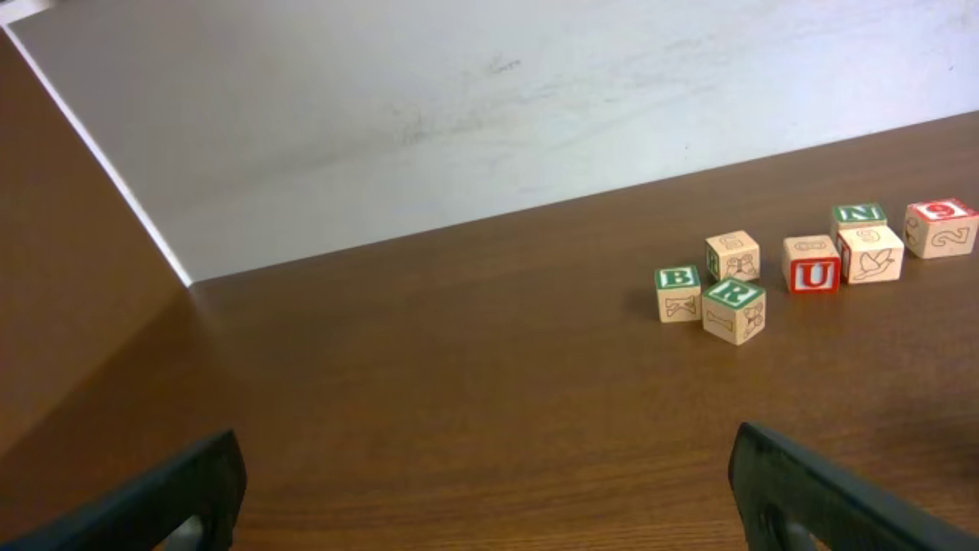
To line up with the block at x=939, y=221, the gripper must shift right.
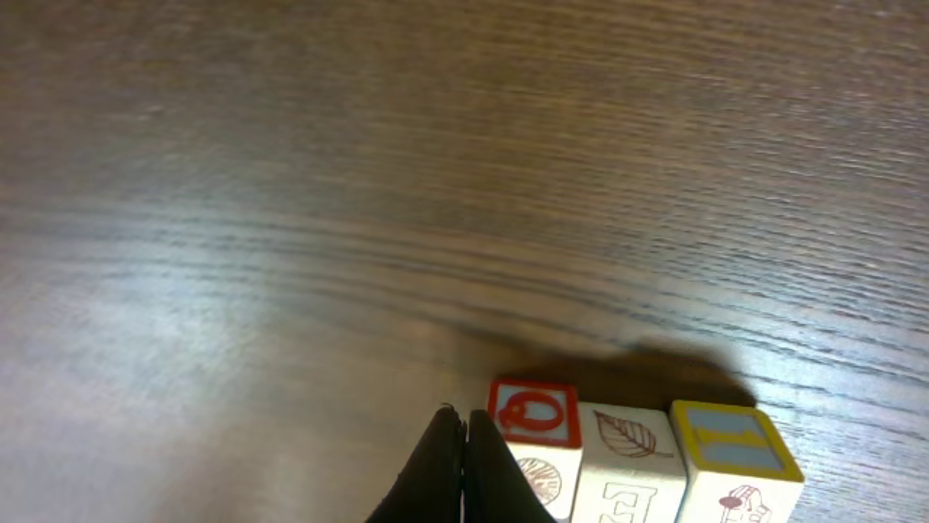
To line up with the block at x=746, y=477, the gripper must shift right.
